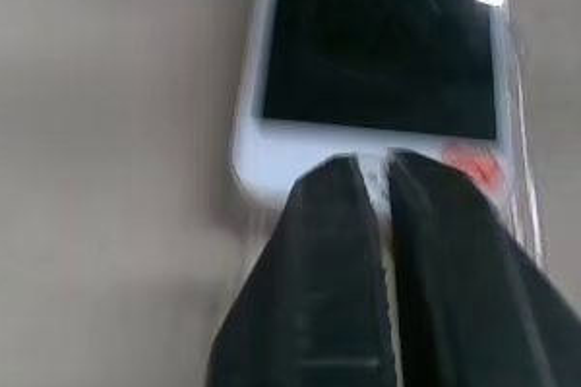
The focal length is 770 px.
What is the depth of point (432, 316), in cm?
6.6
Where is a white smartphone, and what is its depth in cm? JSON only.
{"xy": [376, 49], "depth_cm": 16.8}
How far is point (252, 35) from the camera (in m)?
0.17
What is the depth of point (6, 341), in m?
0.14
